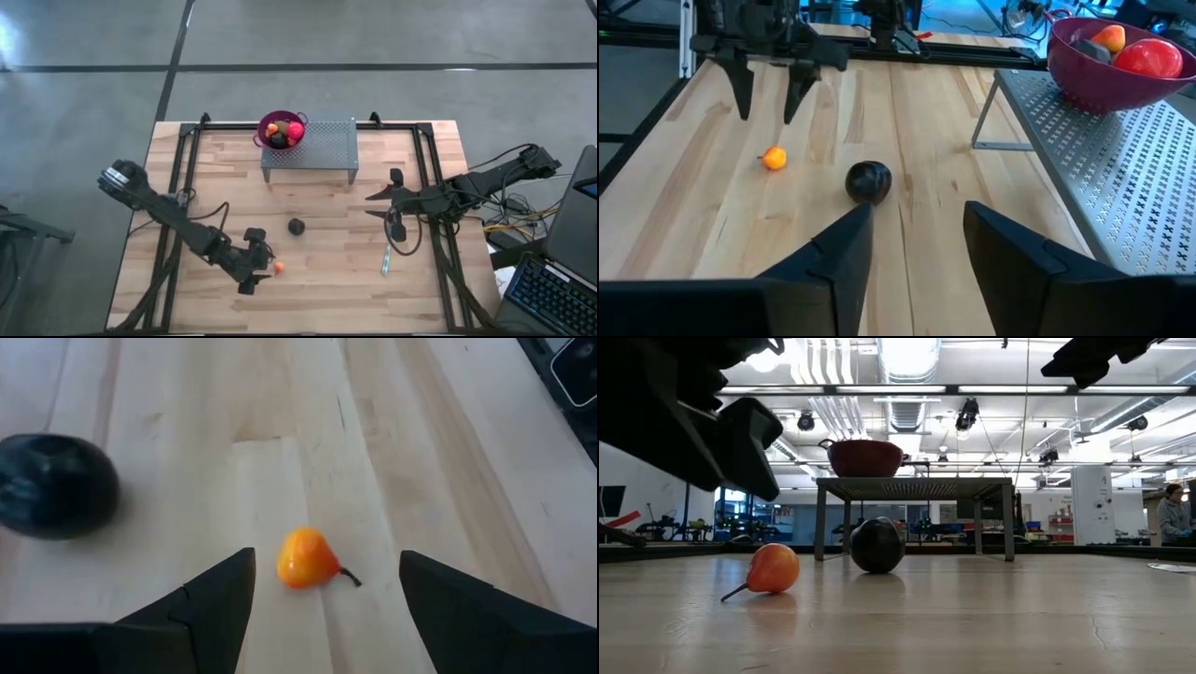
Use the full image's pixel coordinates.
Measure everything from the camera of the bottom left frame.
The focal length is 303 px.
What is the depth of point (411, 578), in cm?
9.8
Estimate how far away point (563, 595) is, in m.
0.160
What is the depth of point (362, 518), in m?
0.180
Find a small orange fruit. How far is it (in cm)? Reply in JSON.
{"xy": [306, 560], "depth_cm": 14.9}
